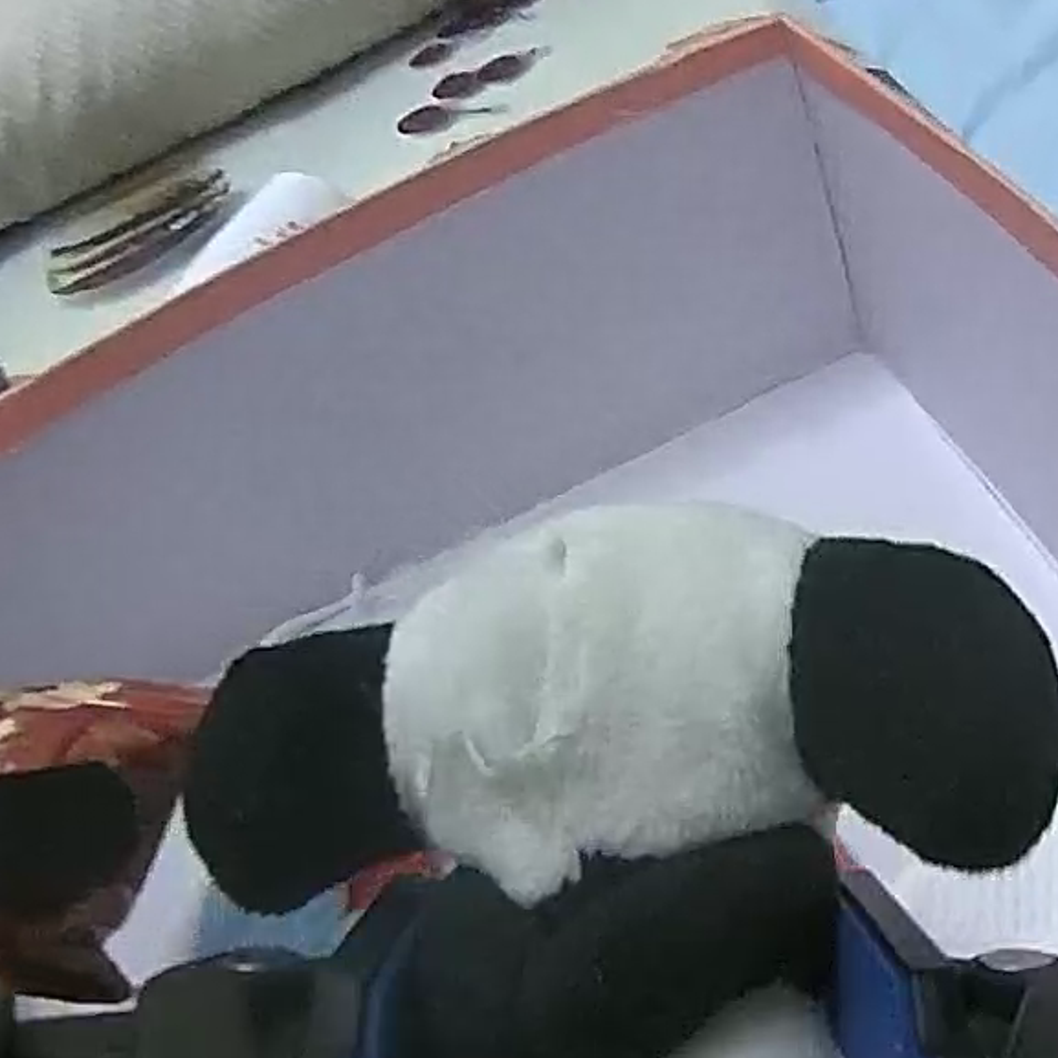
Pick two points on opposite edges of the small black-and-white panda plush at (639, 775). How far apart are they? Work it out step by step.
Real size ≈ 5.0 cm
Edge pixels: (508, 539), (758, 989)
Size in the image = √((758 - 508)² + (989 - 539)²) = 515 px
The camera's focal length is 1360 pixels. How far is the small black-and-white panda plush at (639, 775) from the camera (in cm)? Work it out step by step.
Depth = focal length · real size / size in the image = 1360 · 5.0 / 515 = 13.2 cm
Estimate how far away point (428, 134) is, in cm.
55.6
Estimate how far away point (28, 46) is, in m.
0.567
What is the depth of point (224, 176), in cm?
58.6
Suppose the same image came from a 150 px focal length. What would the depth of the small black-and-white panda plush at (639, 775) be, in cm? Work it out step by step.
Depth = focal length · real size / size in the image = 150 · 5.0 / 515 = 1.5 cm
